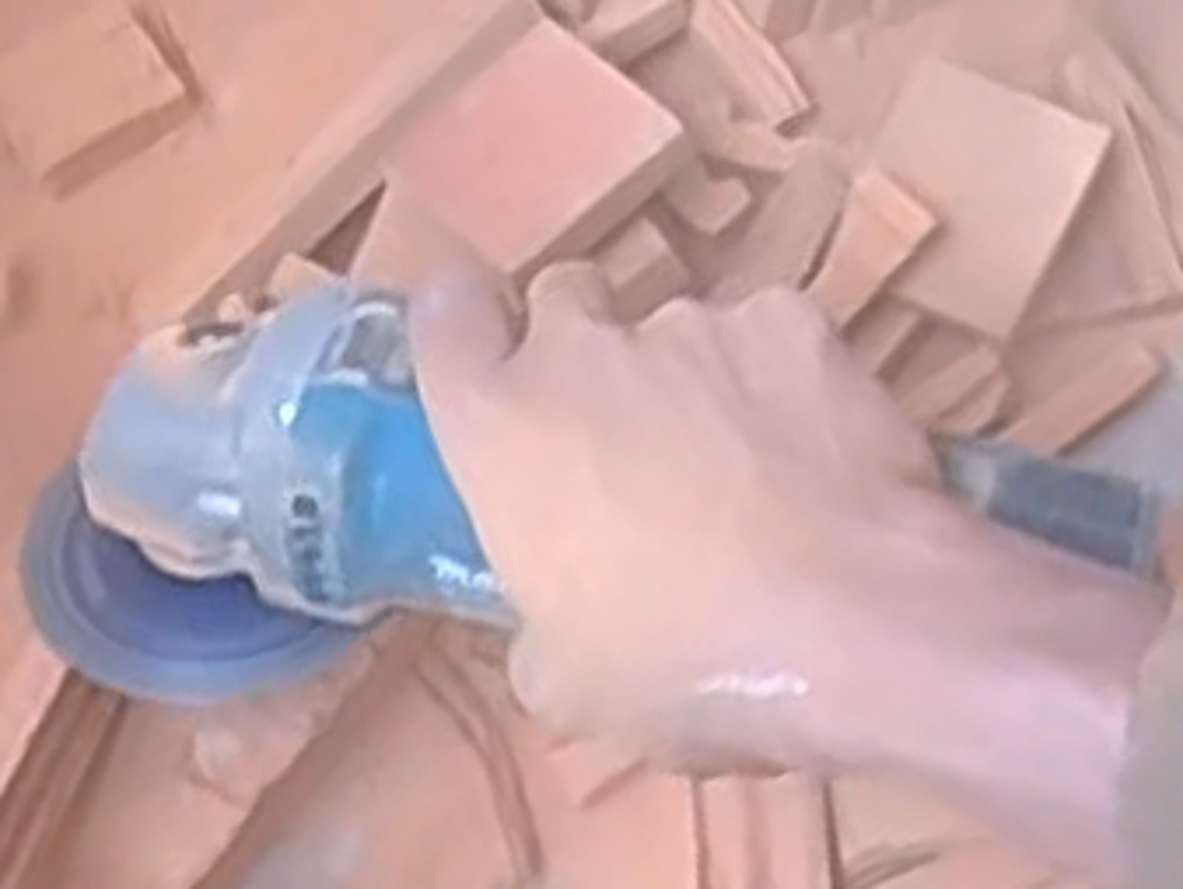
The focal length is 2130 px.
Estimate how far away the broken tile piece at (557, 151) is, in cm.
61.0
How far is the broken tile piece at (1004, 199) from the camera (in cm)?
62.4
